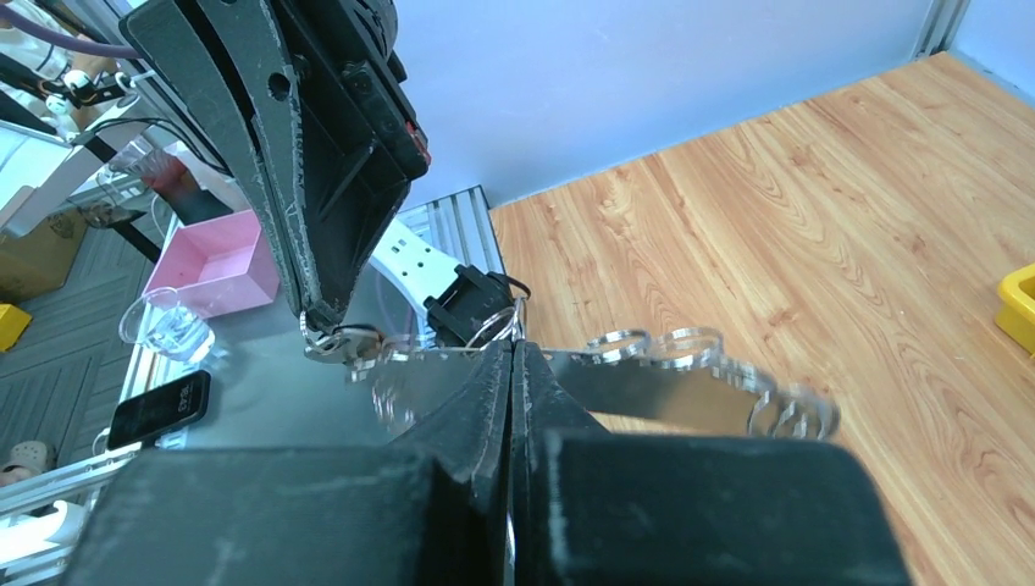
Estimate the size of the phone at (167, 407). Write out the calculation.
Actual size ≈ 14.7 cm
Opposite edges: (110, 432), (208, 390)
Size in the image = √((208 - 110)² + (432 - 390)²) = 107 px
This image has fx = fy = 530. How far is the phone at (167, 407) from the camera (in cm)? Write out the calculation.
Depth = focal length · actual size / size in the image = 530 · 14.7 / 107 = 72.8 cm
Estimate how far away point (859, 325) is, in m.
0.555
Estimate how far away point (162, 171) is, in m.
0.842
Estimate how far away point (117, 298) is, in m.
2.277
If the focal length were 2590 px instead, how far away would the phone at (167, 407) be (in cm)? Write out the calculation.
Depth = focal length · actual size / size in the image = 2590 · 14.7 / 107 = 355.8 cm
